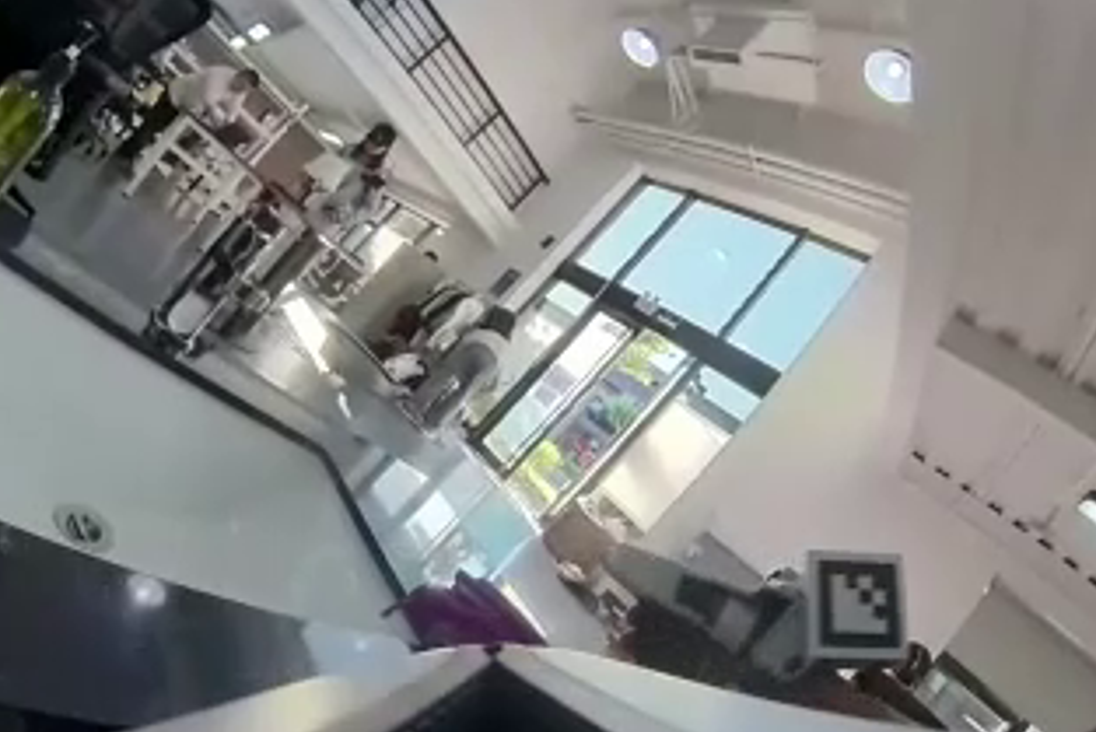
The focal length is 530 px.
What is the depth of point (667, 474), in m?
4.365
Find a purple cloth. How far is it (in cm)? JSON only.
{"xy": [470, 614], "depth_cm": 44.3}
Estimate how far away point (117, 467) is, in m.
0.440
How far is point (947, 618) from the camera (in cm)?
254.0
